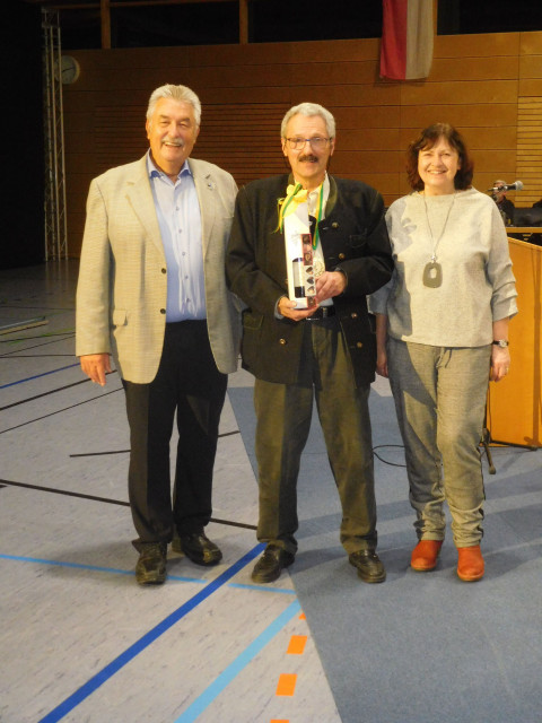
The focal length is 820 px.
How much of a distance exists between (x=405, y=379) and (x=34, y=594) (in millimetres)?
1383

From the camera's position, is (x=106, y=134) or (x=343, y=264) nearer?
(x=343, y=264)

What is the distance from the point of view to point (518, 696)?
6.61ft

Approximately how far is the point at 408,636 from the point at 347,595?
30cm

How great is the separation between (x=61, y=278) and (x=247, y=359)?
9.98 meters

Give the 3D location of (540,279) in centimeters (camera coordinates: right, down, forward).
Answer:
(128, -39, 392)

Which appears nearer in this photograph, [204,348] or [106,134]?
[204,348]

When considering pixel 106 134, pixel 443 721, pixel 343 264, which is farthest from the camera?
pixel 106 134

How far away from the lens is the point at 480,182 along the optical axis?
42.1ft

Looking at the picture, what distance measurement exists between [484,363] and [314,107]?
0.97 meters

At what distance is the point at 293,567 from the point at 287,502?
0.77ft

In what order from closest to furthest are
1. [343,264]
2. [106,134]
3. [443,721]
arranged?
[443,721]
[343,264]
[106,134]

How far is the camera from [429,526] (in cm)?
281

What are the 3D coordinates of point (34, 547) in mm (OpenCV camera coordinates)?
(-859, 674, 2984)

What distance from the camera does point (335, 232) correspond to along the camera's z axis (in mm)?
2578

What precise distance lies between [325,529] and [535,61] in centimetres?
1122

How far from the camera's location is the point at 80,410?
491 cm

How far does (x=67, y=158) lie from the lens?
14609 mm

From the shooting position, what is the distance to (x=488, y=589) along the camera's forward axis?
103 inches

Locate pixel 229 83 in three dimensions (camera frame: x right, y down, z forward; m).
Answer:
(-0.68, -4.58, 13.53)

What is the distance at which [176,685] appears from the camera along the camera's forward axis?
6.82ft

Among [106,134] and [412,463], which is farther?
[106,134]

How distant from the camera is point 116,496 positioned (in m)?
3.50
